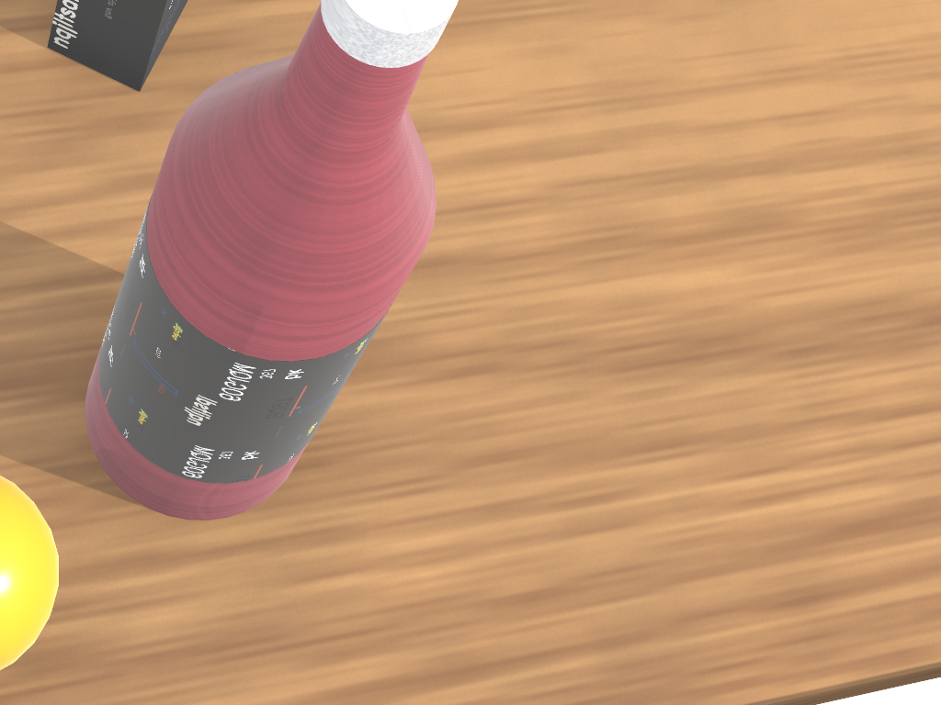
Pixel (283, 368) appears at a camera distance of 0.699 m.
The distance between the lens and the bottle seen at (266, 262) is 0.649 m.
From the lens, pixel (740, 289) is about 0.915 m away.
In camera coordinates, pixel (119, 445) has a depth of 0.799 m.
